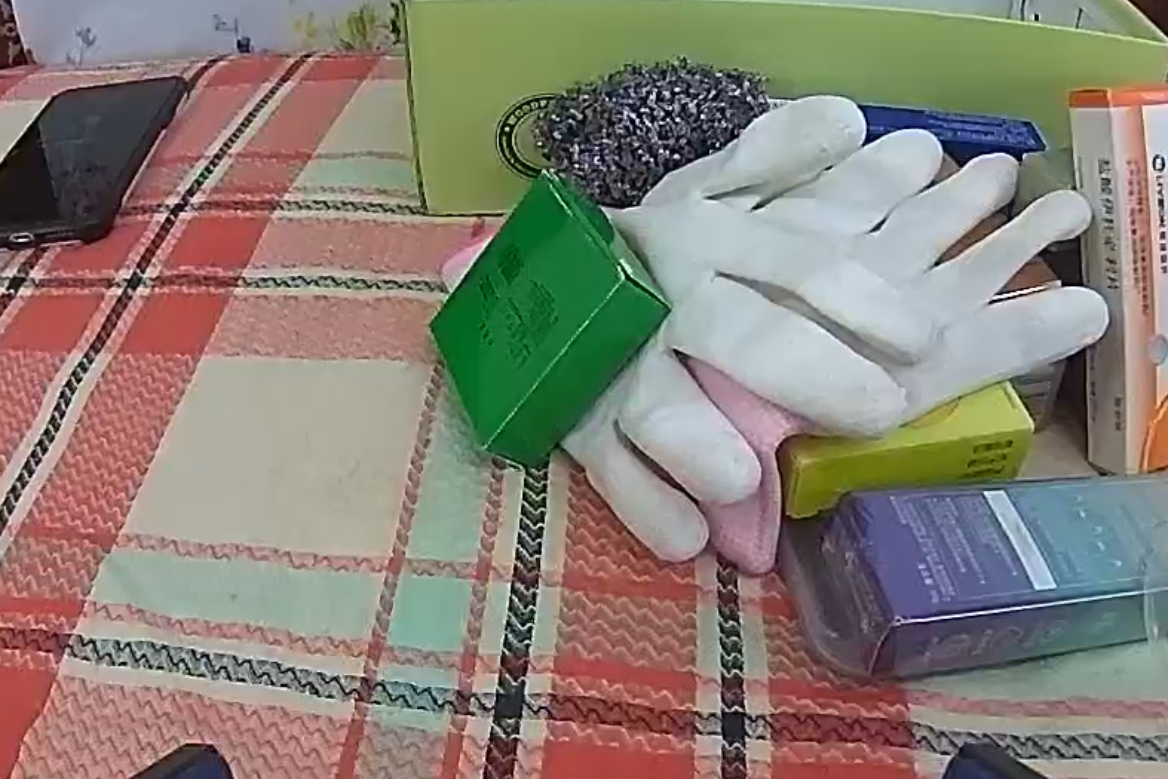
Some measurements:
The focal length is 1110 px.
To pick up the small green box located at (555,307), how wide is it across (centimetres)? 6.4 cm
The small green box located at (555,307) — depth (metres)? 0.290 m
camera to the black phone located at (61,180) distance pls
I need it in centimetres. 41.3 cm
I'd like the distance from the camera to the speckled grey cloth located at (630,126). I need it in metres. 0.327 m
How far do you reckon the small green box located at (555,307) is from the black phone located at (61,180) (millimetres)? 258 mm
